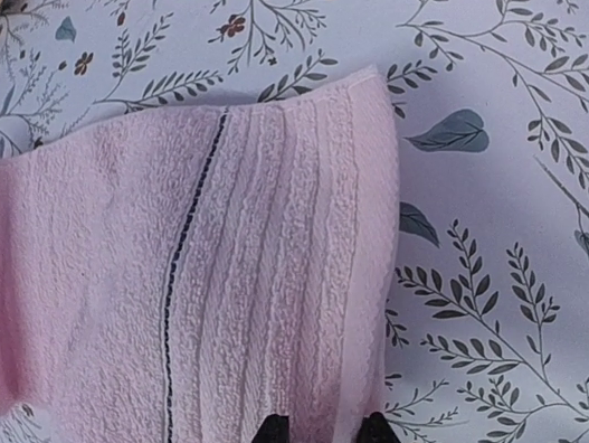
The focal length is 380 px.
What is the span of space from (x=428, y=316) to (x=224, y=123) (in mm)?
109

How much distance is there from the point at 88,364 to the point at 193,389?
0.157 ft

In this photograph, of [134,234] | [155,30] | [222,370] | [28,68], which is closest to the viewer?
[222,370]

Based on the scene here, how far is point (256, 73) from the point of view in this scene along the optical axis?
16.5 cm

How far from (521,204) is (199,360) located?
0.419 feet

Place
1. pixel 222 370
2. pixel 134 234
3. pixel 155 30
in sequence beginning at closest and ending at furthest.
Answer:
pixel 222 370
pixel 134 234
pixel 155 30

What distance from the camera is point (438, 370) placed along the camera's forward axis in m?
0.133

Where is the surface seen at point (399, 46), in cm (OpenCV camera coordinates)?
(4.4, -7.5, 14.7)

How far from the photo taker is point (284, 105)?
14.3cm

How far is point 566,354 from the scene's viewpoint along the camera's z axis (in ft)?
0.386

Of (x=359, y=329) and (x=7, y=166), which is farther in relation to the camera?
(x=7, y=166)

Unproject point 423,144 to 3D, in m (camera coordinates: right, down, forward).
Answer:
(0.050, -0.030, 0.141)

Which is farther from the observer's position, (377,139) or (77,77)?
(77,77)

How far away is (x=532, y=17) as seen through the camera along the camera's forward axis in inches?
5.11

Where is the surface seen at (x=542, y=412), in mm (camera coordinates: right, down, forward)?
(100, 77, 118)

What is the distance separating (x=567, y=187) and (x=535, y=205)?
0.054 feet

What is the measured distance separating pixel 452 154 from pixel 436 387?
9.2 centimetres

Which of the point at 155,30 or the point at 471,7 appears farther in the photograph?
the point at 155,30

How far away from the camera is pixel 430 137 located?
0.461 ft

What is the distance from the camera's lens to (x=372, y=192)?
0.399 ft

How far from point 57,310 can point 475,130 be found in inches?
8.70

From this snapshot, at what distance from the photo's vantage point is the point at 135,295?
0.393 ft

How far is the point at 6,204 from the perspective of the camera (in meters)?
0.187
